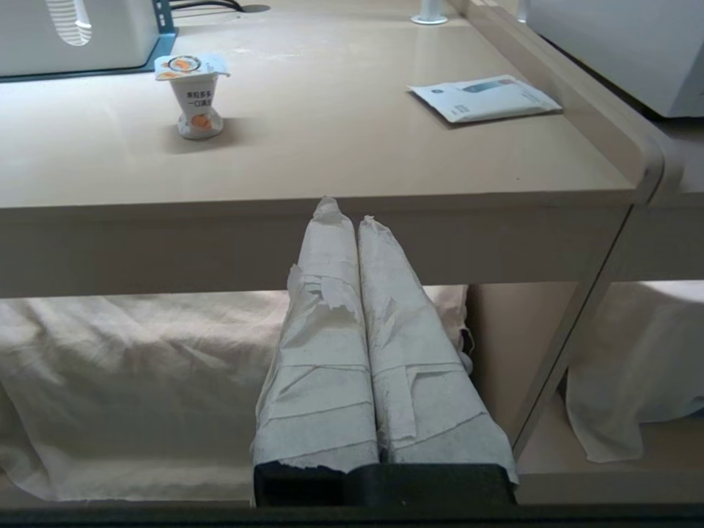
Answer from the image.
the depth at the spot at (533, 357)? Somewhere near 55.1 centimeters.
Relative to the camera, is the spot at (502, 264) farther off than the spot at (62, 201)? Yep.
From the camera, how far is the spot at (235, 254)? The depth is 38.0 centimeters.
